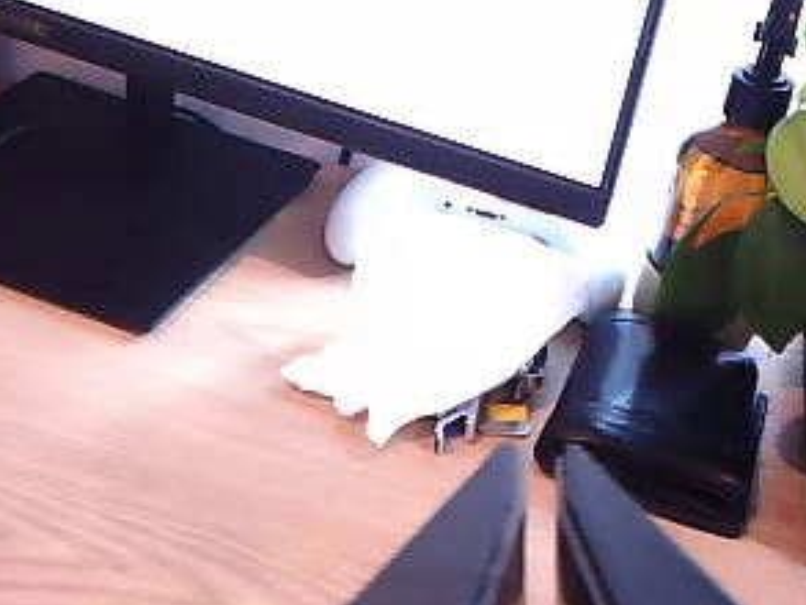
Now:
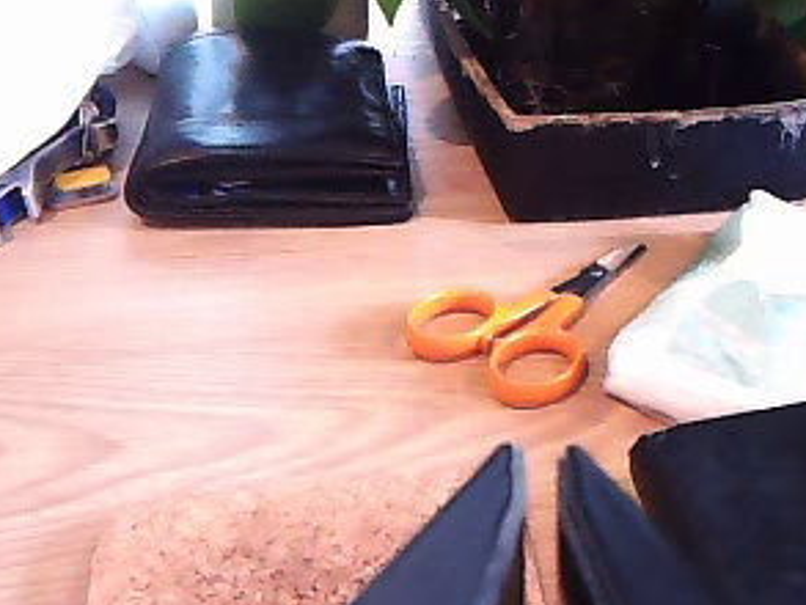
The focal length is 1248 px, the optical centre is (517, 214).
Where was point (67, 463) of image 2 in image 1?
out of view
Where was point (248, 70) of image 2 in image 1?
[650, 368]
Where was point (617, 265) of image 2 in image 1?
out of view
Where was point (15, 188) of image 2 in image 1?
[462, 416]
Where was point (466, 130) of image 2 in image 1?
out of view
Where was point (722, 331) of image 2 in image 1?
out of view
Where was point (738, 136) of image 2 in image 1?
out of view
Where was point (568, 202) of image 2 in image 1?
out of view
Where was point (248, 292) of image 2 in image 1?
hidden
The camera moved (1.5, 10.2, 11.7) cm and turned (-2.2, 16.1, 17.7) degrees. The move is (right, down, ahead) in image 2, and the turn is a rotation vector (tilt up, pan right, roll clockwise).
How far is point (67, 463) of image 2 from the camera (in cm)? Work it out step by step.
Same point in image 1: out of view, so can't triangulate
Depth ≈ 31.4 cm
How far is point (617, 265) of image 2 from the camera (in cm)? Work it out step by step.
Same point in image 1: out of view, so can't triangulate
Depth ≈ 40.0 cm
